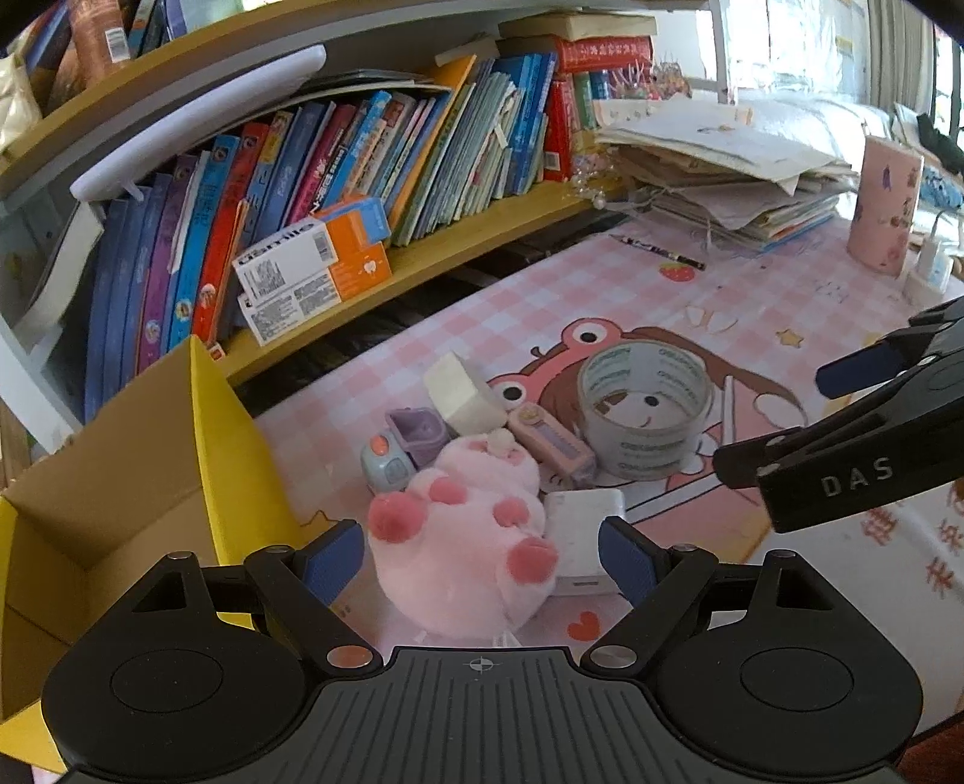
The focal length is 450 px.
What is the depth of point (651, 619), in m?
0.069
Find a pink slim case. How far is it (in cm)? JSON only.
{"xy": [550, 442], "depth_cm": 27.4}
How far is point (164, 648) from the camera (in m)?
0.052
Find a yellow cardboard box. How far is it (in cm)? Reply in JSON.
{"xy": [120, 483], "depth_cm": 27.3}
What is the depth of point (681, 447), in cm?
23.9
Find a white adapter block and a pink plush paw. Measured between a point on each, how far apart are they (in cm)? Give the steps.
White adapter block: pixel (581, 539), depth ≈ 21.3 cm
Pink plush paw: pixel (467, 543), depth ≈ 18.1 cm
Offset in the image plane ≈ 5.6 cm
Depth offset = 21.3 - 18.1 = 3.2 cm
Straight-line distance = sqrt(offset in the image plane^2 + depth offset^2) = sqrt(5.6^2 + 3.2^2) = 6.4 cm
